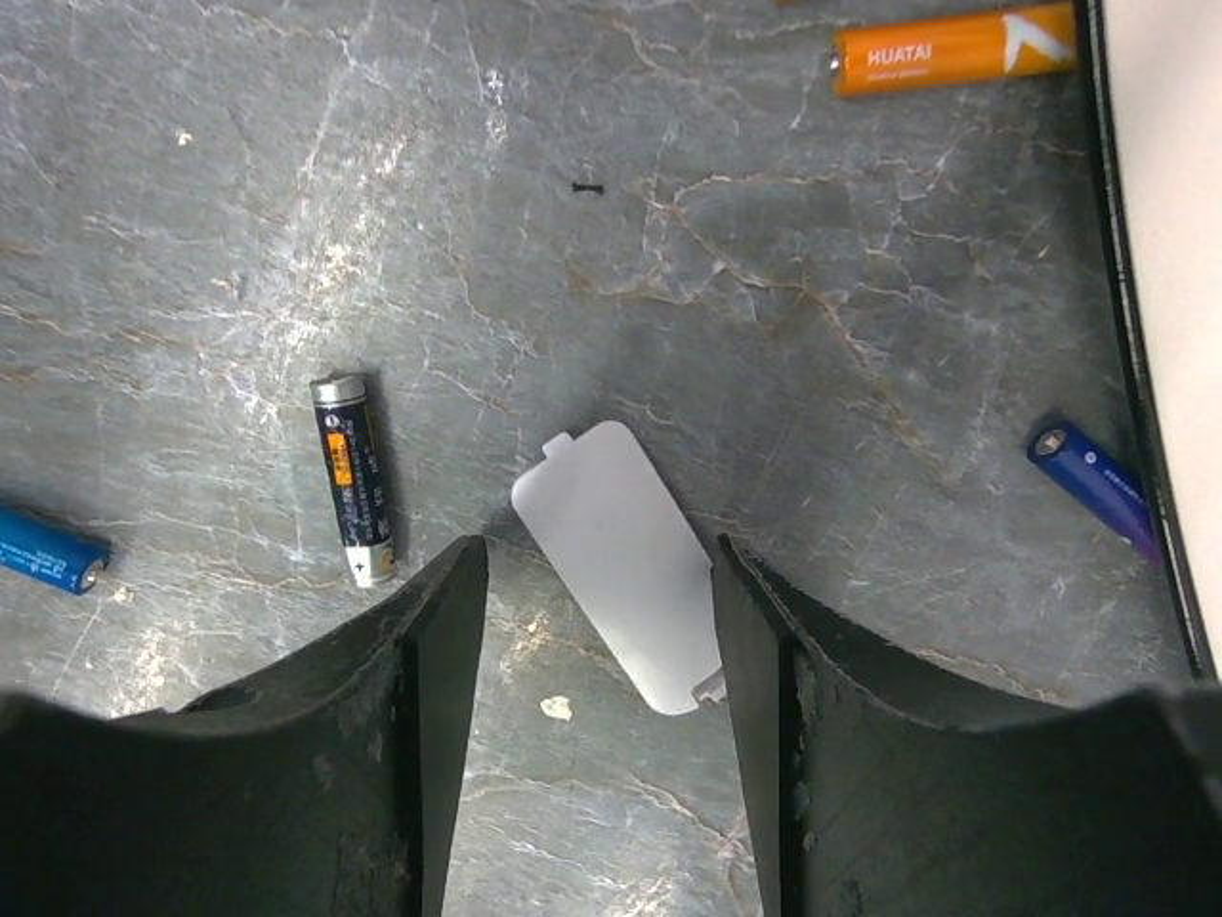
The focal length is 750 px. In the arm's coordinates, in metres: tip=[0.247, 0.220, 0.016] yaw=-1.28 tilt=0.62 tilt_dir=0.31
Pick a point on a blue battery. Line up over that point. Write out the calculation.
Blue battery: pixel (35, 549)
Where the gripper would land: (597, 538)
Offset right in the image: about -0.113 m
Offset up in the image: about 0.002 m
Image right, in the arm's axes = (cos(yaw), sin(yaw)) = (cos(-1.28), sin(-1.28)) = (0.287, -0.958)
Image up, in the arm's axes = (-sin(yaw), cos(yaw)) = (0.958, 0.287)
Move = offset right * image right + offset up * image up = -0.113 * (0.287, -0.958) + 0.002 * (0.958, 0.287) = (-0.031, 0.109) m
Goal = tip + move = (0.247, 0.220) + (-0.031, 0.109) = (0.216, 0.329) m
Distance to move = sqrt((-0.031)^2 + 0.109^2) = 0.113 m
Already lined up (within 0.02 m)? 0.113 >= 0.02, so no
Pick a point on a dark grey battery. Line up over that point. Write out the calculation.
Dark grey battery: pixel (340, 402)
Where the gripper would land: (597, 538)
Offset right in the image: about -0.047 m
Offset up in the image: about 0.031 m
Image right, in the arm's axes = (cos(yaw), sin(yaw)) = (cos(-1.28), sin(-1.28)) = (0.287, -0.958)
Image up, in the arm's axes = (-sin(yaw), cos(yaw)) = (0.958, 0.287)
Move = offset right * image right + offset up * image up = -0.047 * (0.287, -0.958) + 0.031 * (0.958, 0.287) = (0.016, 0.054) m
Goal = tip + move = (0.247, 0.220) + (0.016, 0.054) = (0.263, 0.274) m
Distance to move = sqrt(0.016^2 + 0.054^2) = 0.056 m
Already lined up (within 0.02 m)? 0.056 >= 0.02, so no
